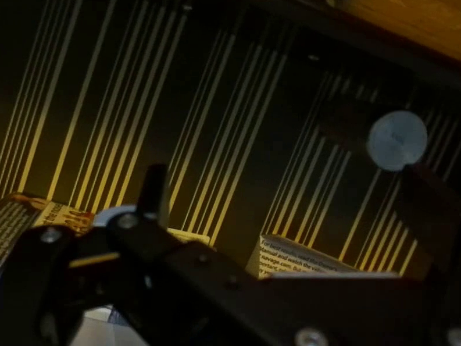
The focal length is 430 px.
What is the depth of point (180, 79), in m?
0.358
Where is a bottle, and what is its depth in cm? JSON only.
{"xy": [397, 140], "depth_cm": 28.8}
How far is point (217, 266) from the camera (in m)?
0.091
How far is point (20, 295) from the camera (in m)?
0.088
